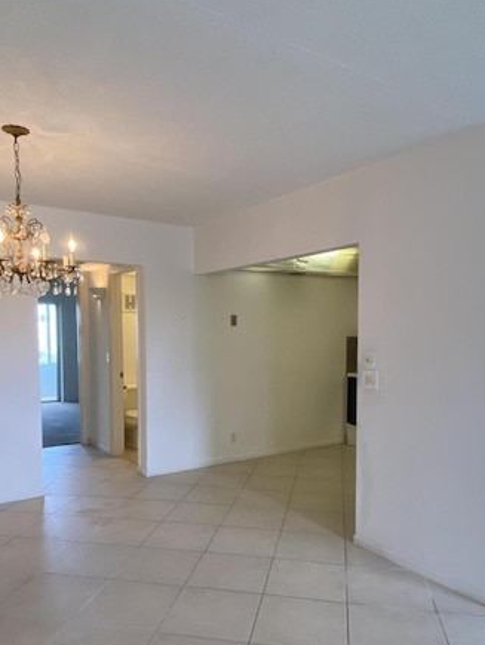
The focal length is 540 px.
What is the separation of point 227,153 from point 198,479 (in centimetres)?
319

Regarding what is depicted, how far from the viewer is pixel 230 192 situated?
4132mm

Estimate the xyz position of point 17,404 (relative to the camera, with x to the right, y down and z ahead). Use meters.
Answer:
(-1.93, 0.72, 4.51)

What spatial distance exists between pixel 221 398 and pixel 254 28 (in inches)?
169

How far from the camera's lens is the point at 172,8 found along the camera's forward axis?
1.85 meters

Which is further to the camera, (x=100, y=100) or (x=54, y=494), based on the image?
(x=54, y=494)

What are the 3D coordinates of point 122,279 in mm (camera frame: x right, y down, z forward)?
(-1370, -451, 6158)

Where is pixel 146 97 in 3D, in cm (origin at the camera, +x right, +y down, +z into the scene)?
(-43, -98, 249)

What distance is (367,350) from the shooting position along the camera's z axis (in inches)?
136

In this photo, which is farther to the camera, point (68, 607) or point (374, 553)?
point (374, 553)

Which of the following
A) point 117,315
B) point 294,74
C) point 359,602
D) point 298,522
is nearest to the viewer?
point 294,74

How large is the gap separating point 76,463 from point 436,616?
14.3 feet

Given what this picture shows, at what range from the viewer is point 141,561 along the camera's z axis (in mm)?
3236

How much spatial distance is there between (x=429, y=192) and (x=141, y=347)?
312cm

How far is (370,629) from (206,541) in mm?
1391

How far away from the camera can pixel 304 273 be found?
6472mm

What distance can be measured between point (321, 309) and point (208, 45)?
490 centimetres

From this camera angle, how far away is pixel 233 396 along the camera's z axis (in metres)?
5.94

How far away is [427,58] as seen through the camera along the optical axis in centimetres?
218

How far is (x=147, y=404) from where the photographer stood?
5283 mm

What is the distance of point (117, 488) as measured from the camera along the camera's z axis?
4852mm

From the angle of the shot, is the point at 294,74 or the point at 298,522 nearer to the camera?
the point at 294,74

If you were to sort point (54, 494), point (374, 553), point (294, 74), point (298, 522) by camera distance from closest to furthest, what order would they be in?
point (294, 74)
point (374, 553)
point (298, 522)
point (54, 494)
